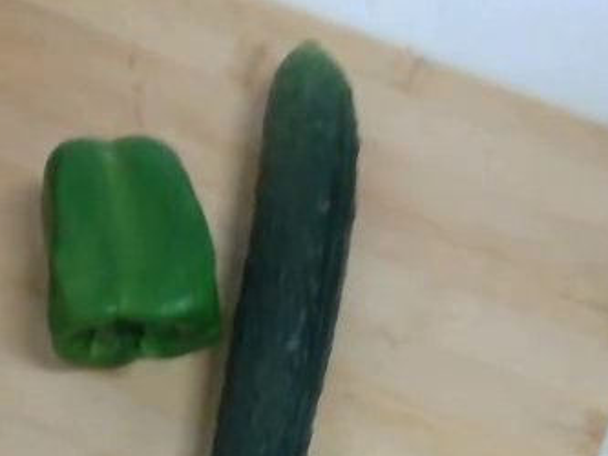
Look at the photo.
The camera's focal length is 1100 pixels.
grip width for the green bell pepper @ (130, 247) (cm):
6
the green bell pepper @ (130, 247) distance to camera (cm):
39
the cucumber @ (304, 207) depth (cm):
42
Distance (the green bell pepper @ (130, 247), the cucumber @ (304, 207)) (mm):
74
